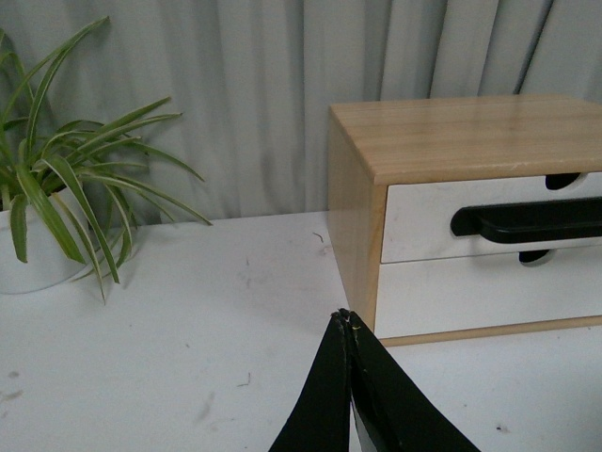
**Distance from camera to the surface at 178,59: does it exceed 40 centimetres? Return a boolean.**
true

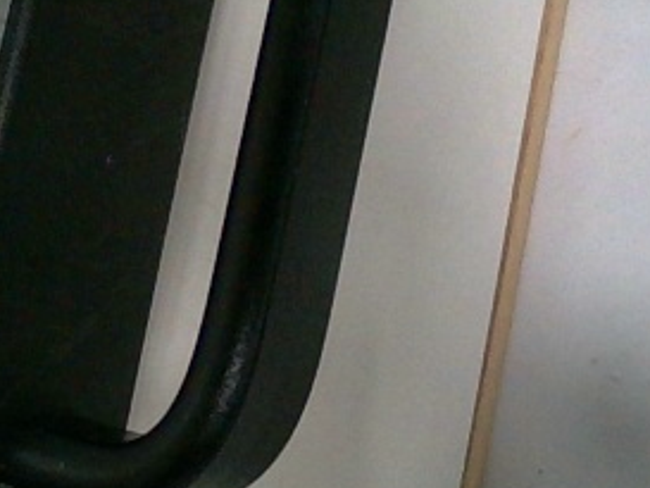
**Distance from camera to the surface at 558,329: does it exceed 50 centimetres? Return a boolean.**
false

